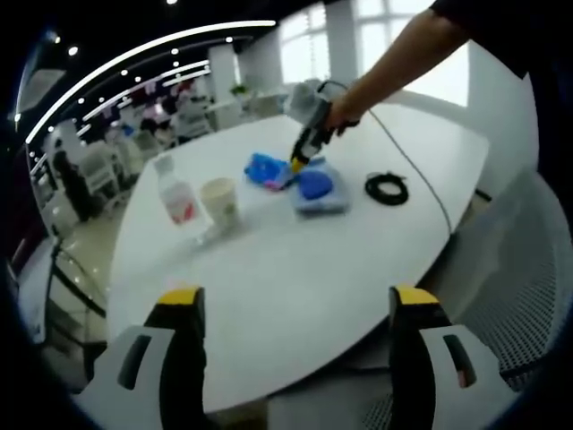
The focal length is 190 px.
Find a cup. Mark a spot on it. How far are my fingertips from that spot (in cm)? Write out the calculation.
Where the fingertips would meet: at (290, 284), depth ≈ 12.4 cm
Cup: at (218, 193), depth ≈ 31.9 cm
Forward = object depth − fingertip depth = 31.9 − 12.4 = 19.5 cm
Right of the fingertips ≈ -13.3 cm
Down from the fingertips ≈ -8.2 cm
Straight-line distance = √(forward² + right² + down²) = √(19.5² + (-13.3)² + (-8.2)²) = 25.0 cm
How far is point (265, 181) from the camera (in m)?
0.46
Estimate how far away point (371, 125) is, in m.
0.87
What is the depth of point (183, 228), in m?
0.29
